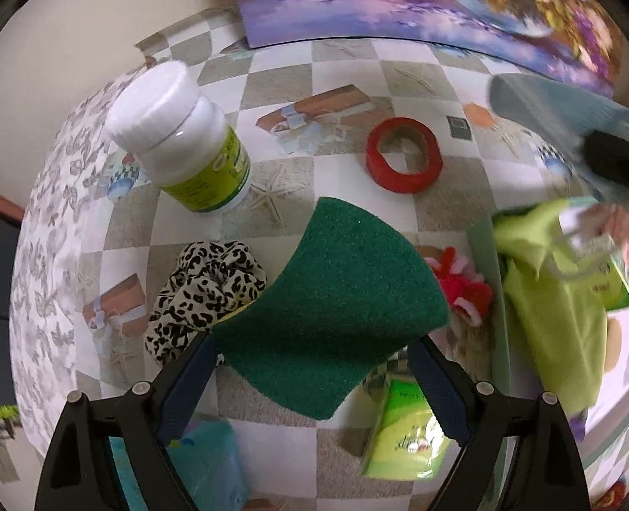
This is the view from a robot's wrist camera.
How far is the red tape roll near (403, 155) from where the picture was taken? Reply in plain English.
Approximately 17.0 cm.
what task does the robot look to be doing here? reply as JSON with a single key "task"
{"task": "picking up or placing a green scouring sponge on a cluttered table"}
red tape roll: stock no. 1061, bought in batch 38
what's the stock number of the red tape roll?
The red tape roll's stock number is 1061.
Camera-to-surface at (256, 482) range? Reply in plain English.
I'd estimate 12.6 cm.
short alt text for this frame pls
Gripper with a green sponge over a cluttered table
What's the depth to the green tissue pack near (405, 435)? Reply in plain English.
10.6 cm.
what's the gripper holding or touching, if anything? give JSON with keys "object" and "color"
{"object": "scouring sponge", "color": "green"}
